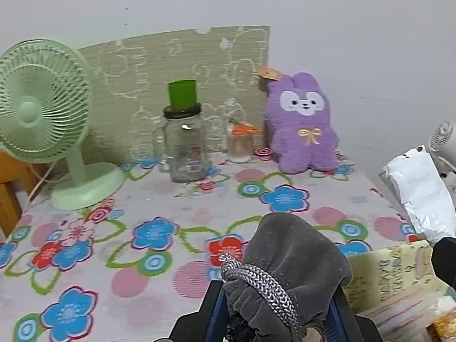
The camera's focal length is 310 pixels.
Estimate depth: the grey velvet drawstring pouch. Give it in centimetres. 11.5
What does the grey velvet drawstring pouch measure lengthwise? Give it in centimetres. 5.8
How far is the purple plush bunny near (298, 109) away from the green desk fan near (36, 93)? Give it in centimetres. 47.0
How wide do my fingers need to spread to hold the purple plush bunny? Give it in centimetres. 11.7
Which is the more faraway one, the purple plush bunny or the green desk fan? purple plush bunny
